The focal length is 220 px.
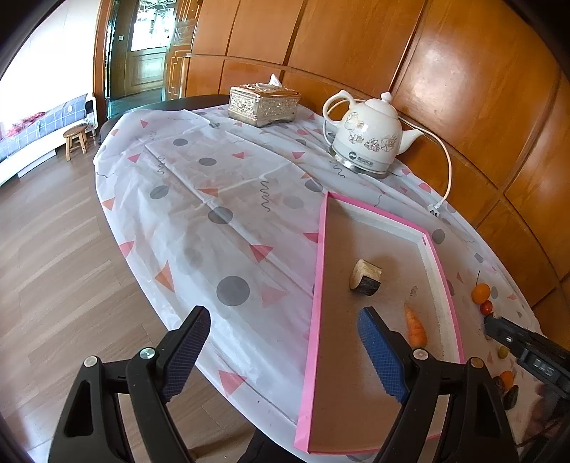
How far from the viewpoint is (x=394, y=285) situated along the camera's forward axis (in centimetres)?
24.9

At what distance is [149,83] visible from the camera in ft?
8.158

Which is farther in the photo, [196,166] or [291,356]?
[196,166]

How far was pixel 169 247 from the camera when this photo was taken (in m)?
0.219

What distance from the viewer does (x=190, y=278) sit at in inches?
8.00

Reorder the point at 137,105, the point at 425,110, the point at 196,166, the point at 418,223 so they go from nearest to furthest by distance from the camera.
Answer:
the point at 196,166
the point at 418,223
the point at 425,110
the point at 137,105

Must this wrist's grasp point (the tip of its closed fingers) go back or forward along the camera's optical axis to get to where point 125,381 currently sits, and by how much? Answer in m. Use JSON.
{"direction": "back", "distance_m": 0.078}

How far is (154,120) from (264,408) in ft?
1.969

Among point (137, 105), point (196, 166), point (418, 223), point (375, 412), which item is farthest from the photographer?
point (137, 105)

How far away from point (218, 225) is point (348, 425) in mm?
246

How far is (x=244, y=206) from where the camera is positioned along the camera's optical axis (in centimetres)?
28.0

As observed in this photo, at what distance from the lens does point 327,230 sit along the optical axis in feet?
0.921

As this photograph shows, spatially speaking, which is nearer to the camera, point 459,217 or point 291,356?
point 291,356

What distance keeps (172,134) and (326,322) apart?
0.463 meters

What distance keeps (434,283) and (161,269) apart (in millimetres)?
356

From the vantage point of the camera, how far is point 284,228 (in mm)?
271

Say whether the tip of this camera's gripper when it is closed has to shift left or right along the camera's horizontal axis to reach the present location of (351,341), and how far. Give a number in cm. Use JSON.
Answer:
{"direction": "right", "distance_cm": 6.6}

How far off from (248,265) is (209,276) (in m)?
0.041

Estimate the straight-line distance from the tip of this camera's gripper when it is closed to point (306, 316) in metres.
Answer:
0.079

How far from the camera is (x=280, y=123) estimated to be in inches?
21.29

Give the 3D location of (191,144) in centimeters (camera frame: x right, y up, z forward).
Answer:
(-18.2, 20.6, 37.1)

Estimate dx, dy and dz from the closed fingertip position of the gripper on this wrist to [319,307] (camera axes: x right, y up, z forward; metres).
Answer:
(0.030, -0.015, 0.044)

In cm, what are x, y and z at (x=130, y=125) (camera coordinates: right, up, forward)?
(-33.8, 27.1, 34.1)

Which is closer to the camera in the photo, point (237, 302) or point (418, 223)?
point (237, 302)

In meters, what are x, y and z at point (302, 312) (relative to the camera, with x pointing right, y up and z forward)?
(0.019, -0.062, 0.202)

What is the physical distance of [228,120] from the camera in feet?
1.579

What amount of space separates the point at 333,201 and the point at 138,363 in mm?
294
